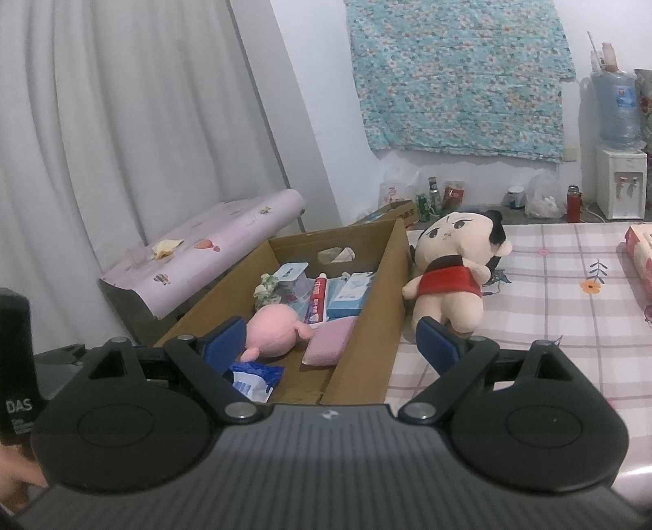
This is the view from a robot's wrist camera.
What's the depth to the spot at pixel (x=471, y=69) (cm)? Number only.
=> 128.3
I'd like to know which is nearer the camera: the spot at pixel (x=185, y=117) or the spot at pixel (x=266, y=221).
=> spot at pixel (x=266, y=221)
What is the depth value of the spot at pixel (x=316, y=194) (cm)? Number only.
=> 151.1
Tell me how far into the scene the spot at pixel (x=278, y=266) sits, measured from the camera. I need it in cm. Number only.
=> 56.0
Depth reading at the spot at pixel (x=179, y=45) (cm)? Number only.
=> 110.6
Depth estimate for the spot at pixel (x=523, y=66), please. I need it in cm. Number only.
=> 112.0
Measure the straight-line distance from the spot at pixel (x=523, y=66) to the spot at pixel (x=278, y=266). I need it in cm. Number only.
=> 161.4
